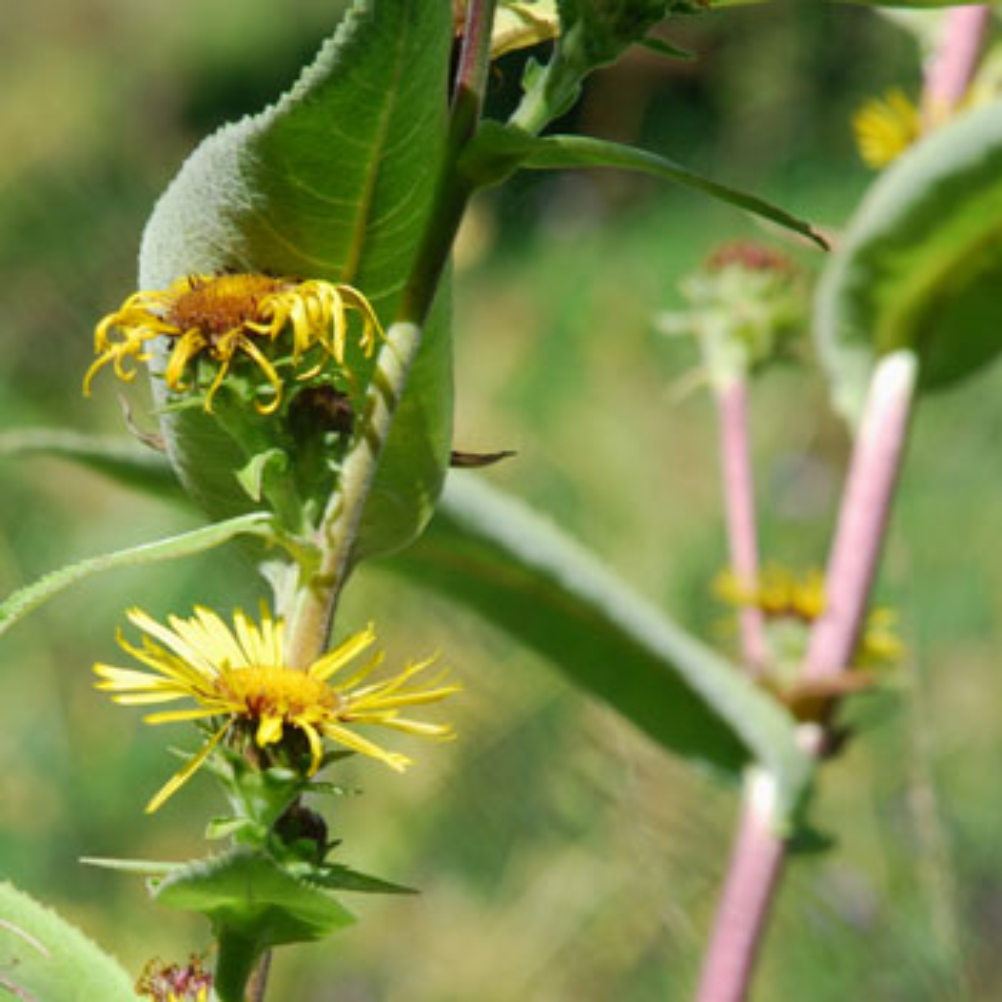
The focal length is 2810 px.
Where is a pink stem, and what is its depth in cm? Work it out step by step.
Position in the image: (863, 518)
Endpoints: (823, 677), (903, 352)
Size in pixels = sqrt((903 - 823)^2 + (677 - 352)^2) = 335 px
Physical size: about 7.9 cm
Distance from the camera = focal length * physical size / size in pixels = 2810 * 7.9 / 335 = 66.3 cm
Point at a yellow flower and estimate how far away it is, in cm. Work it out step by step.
Position in the image: (266, 689)
Endpoints: (98, 666), (449, 729)
Size in pixels = sqrt((449 - 98)^2 + (729 - 666)^2) = 357 px
Physical size: about 5.6 cm
Distance from the camera = focal length * physical size / size in pixels = 2810 * 5.6 / 357 = 44.1 cm
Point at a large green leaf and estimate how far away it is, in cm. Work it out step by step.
Position in the image: (552, 615)
Endpoints: (15, 432), (809, 763)
Size in pixels = sqrt((809 - 15)^2 + (763 - 432)^2) = 860 px
Physical size: about 19.5 cm
Distance from the camera = focal length * physical size / size in pixels = 2810 * 19.5 / 860 = 63.7 cm
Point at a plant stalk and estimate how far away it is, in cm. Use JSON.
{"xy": [766, 806], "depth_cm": 65.0}
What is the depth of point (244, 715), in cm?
44.1
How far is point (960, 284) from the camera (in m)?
0.654
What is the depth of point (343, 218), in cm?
45.6
